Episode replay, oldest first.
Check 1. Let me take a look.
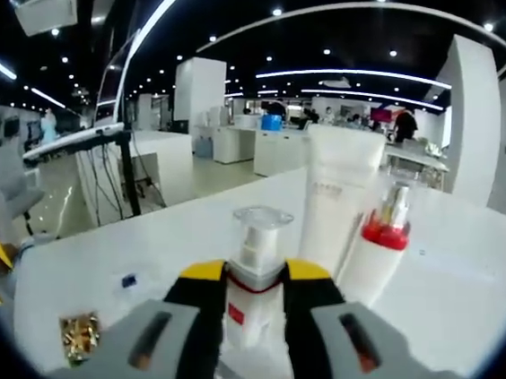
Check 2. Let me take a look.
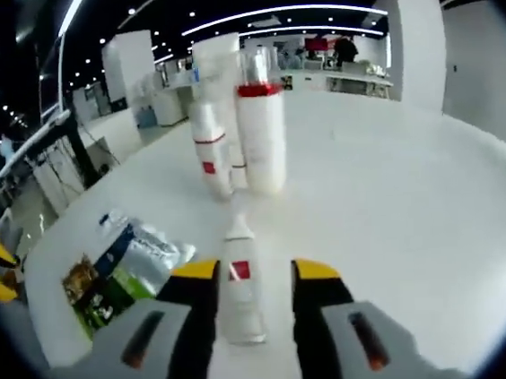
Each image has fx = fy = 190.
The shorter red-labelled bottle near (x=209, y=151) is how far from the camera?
17.9 cm from the camera.

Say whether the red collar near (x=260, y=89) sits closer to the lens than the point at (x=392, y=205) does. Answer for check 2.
Yes

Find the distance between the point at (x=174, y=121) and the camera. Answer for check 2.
It's about 330.1 cm away.

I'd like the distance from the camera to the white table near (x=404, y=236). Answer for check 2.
I'd say 14.3 cm.

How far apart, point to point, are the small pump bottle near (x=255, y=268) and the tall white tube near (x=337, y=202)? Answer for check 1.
Around 7.4 cm.

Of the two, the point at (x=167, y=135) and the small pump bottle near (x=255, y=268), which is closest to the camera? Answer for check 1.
The closer one is the small pump bottle near (x=255, y=268).

